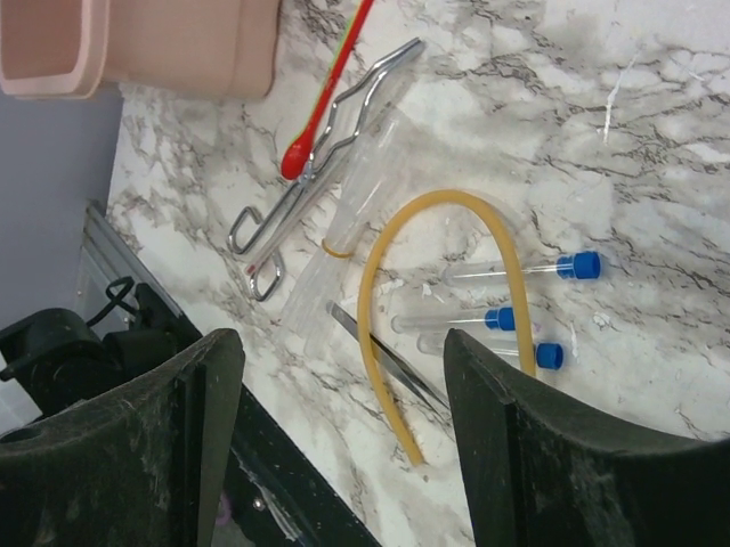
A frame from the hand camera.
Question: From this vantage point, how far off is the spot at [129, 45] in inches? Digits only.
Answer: 11.3

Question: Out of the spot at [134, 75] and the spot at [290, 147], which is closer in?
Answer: spot at [134, 75]

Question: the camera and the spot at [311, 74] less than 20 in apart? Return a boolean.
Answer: true

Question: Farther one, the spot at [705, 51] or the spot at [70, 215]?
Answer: spot at [70, 215]

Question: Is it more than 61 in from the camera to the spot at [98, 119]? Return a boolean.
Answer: false

